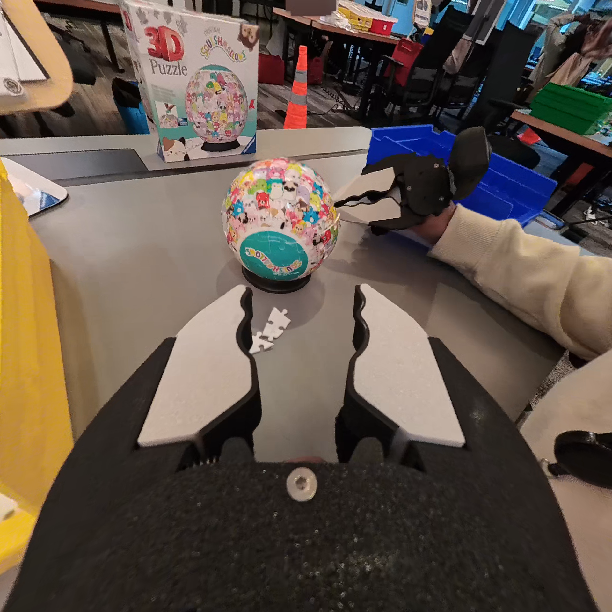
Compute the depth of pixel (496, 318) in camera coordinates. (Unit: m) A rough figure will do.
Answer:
0.35 meters
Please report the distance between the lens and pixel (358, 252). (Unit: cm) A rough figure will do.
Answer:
40 centimeters
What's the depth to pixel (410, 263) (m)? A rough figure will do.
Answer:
0.40 meters
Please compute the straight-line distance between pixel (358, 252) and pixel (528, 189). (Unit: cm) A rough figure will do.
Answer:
37 centimeters
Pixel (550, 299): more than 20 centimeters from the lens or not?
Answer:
yes
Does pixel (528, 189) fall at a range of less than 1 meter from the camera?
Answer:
yes
